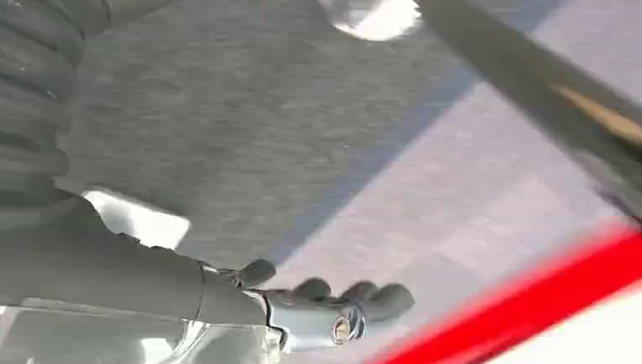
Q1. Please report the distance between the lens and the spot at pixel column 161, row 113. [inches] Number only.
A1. 38.2

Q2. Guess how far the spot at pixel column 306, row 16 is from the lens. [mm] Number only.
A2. 862

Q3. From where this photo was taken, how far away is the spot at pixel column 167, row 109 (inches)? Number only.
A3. 37.9

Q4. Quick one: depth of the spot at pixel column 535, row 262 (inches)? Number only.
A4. 59.1

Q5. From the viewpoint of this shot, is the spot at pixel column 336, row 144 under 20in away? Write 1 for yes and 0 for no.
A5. 0

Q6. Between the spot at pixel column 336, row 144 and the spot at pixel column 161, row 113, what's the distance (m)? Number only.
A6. 0.491

